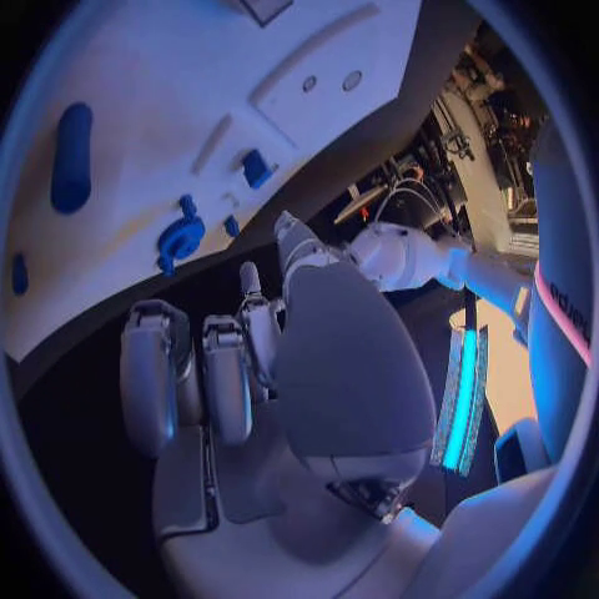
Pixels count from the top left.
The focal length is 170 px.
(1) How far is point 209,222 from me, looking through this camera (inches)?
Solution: ~8.0 inches
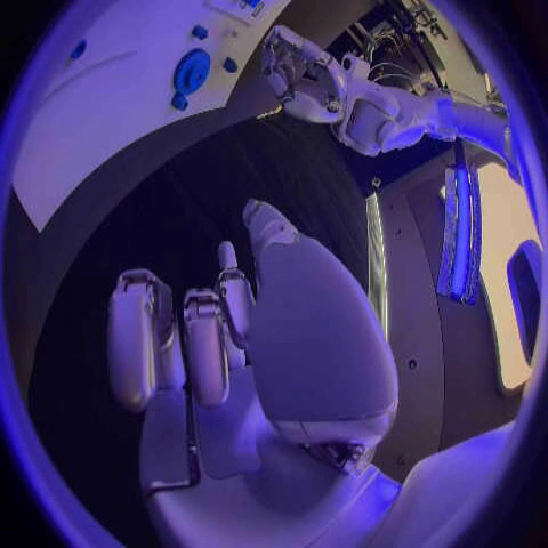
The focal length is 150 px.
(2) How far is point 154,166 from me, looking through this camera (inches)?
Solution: ~9.3 inches
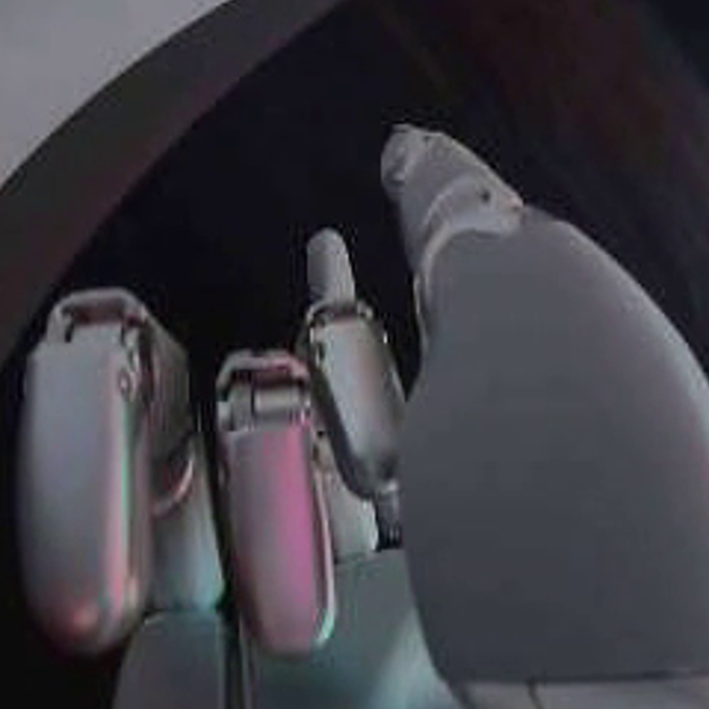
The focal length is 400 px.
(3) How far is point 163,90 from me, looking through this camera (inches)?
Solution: ~9.5 inches
